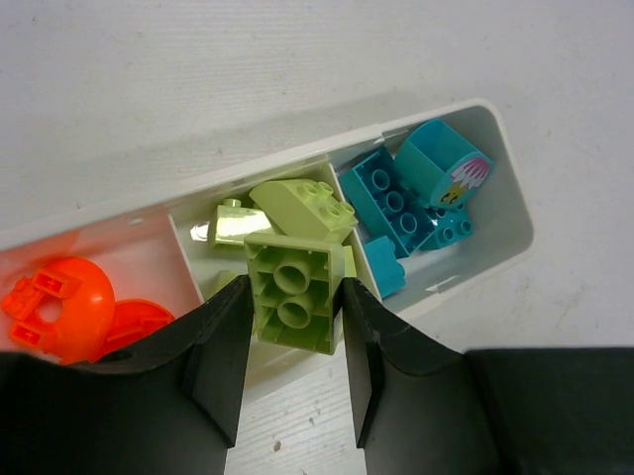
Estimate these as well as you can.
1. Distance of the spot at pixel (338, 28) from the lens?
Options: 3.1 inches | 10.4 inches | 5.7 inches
10.4 inches
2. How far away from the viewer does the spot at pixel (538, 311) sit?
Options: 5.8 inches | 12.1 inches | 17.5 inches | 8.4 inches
12.1 inches
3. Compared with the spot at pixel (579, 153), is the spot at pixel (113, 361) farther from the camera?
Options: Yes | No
No
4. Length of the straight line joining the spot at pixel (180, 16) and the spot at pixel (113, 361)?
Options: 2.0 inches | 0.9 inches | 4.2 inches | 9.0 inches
9.0 inches
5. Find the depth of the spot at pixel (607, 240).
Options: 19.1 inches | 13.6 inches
13.6 inches
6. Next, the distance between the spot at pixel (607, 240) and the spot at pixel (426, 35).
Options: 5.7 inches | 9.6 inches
9.6 inches
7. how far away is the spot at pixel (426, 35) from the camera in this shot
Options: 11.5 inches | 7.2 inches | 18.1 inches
11.5 inches
